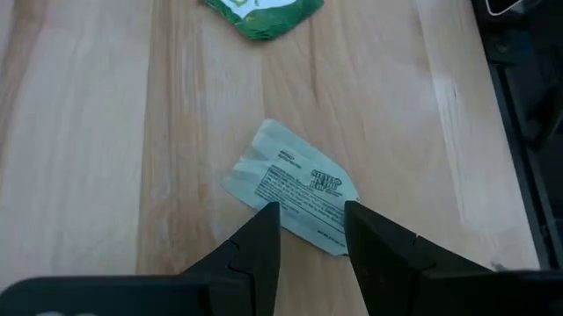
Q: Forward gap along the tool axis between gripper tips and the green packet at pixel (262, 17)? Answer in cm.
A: Around 4.6 centimeters
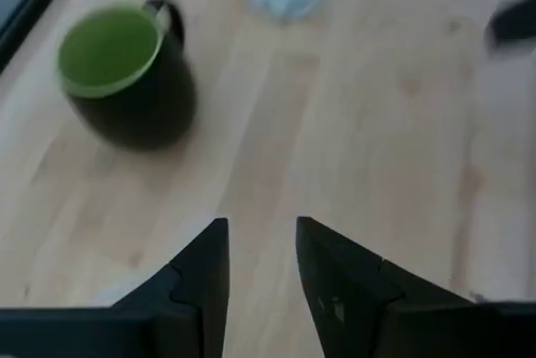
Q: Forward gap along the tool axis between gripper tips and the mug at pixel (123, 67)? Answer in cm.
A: Around 20.2 centimeters
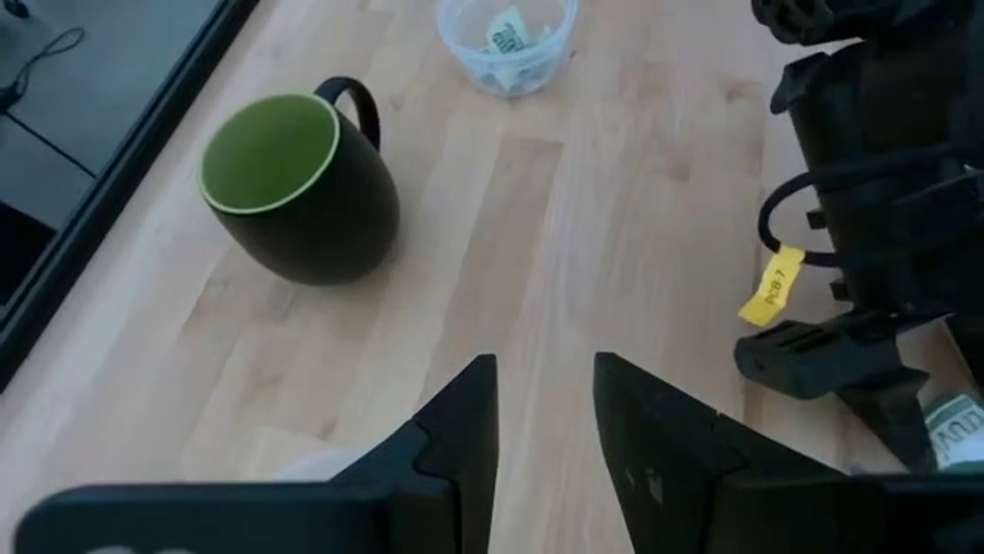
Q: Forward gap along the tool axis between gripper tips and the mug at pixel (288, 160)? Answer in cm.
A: Around 21.4 centimeters
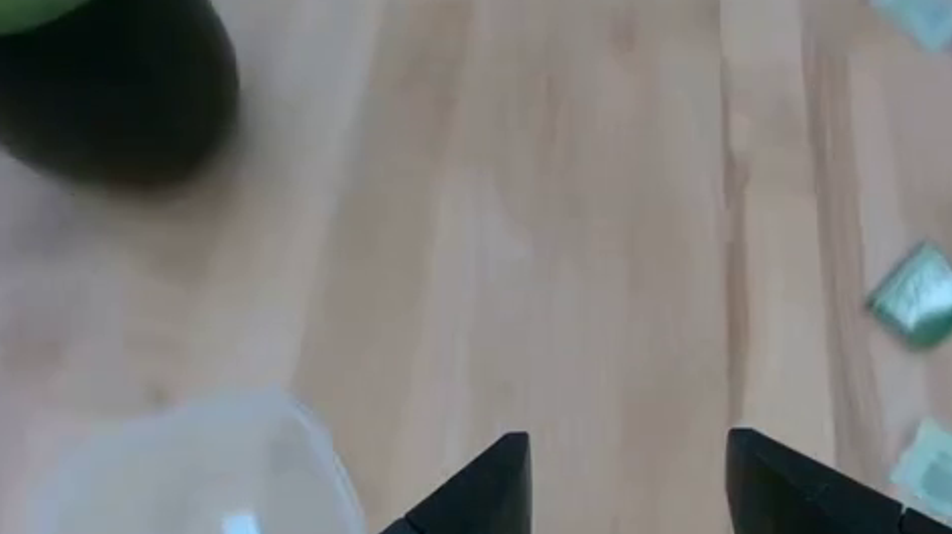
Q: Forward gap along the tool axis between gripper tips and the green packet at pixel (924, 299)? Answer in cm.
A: Around 20.0 centimeters
